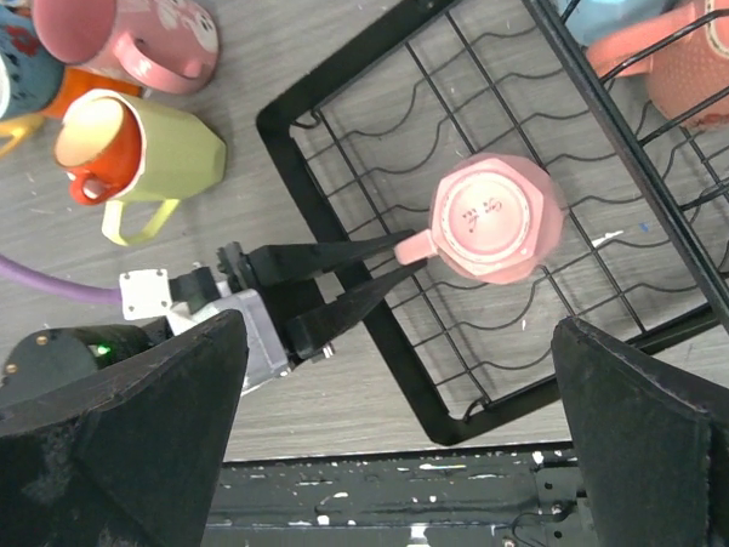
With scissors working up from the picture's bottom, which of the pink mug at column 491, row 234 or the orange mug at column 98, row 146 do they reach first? The pink mug.
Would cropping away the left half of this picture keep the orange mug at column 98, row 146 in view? No.
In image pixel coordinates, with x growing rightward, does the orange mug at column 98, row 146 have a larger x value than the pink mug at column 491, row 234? No.
